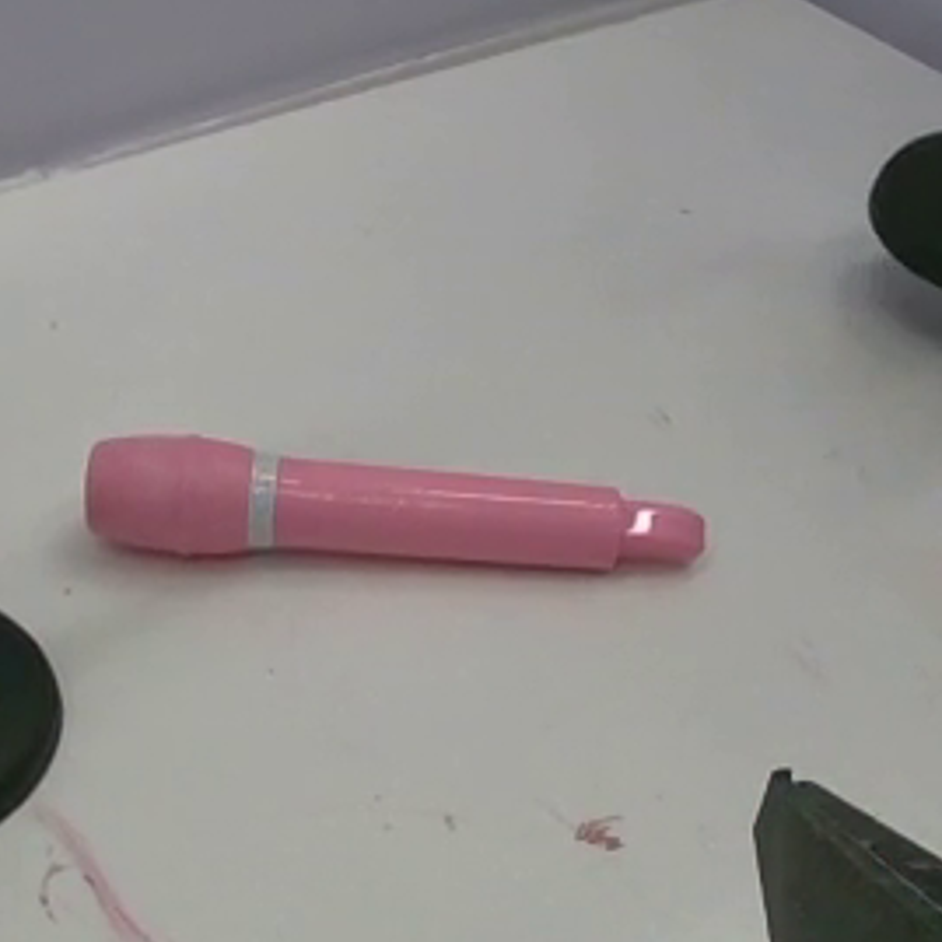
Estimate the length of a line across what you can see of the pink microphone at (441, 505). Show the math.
Physical size ≈ 23.2 cm
Edge pixels: (85, 493), (697, 515)
Size in the image = √((697 − 85)² + (515 − 493)²) = 612 px
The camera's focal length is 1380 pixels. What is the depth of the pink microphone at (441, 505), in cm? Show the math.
Depth = focal length × physical size ÷ size in the image = 1380 × 23.2 ÷ 612 = 52.3 cm
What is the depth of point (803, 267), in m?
0.699
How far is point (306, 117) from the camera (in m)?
0.770
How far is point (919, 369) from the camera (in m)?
0.646
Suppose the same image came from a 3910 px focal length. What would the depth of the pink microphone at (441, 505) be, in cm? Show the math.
Depth = focal length × physical size ÷ size in the image = 3910 × 23.2 ÷ 612 = 148.2 cm
